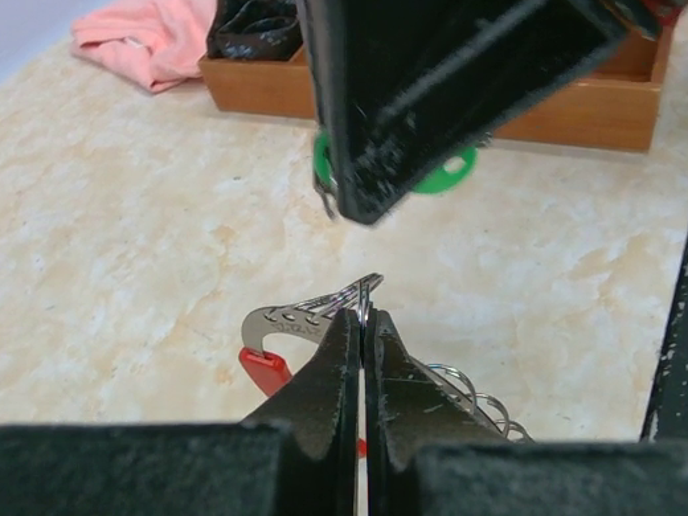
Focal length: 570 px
<question>Is the spot at (286, 151) in excess of 90 cm from the lens?</question>
<answer>No.</answer>
<question>Between the spot at (552, 16) and the spot at (556, 213), what's closest to the camera? Reply in plain English.</question>
<answer>The spot at (552, 16) is nearer the lens.</answer>
<question>Give the 3D distance separating the spot at (556, 213) and the spot at (647, 220). Reply in plain English.</question>
<answer>Just about 5.0 cm.</answer>
<question>Give me the depth of the spot at (594, 299). Reply in plain English.</question>
<answer>The camera is 29.7 cm from the spot at (594, 299).</answer>
<question>What's the depth of the spot at (304, 420) in this frame? Reply in plain English.</question>
<answer>Maybe 8.2 cm.</answer>
<question>What depth would a depth sensor at the camera report for the spot at (647, 220)? Reply in plain English.</question>
<answer>Around 32.1 cm.</answer>
<question>What's the z-distance of the spot at (643, 199) from the camera? Reply in plain English.</question>
<answer>33.2 cm or so.</answer>
